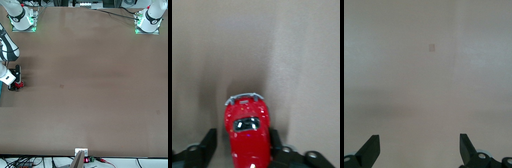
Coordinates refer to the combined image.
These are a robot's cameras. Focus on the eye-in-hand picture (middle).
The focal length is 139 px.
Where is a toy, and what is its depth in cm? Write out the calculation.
Location: (247, 128)
Endpoints: (228, 133), (268, 131)
Span in the image = √((268 − 228)² + (133 − 131)²) = 40 px
Real span ≈ 3.9 cm
Depth = focal length × real span ÷ span in the image = 139 × 3.9 ÷ 40 = 13.6 cm
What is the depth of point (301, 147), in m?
0.16
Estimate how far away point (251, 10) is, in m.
0.14
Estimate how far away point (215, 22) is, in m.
0.14
